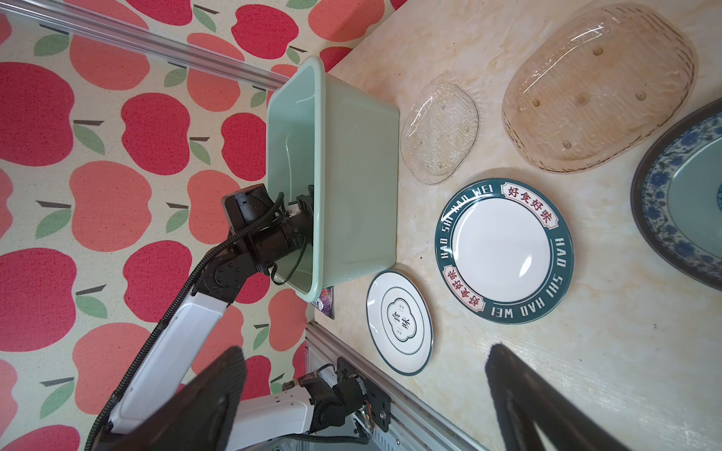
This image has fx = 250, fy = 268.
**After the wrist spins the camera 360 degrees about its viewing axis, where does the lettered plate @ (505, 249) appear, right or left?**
Right.

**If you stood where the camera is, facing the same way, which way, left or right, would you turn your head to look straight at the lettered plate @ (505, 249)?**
Right.

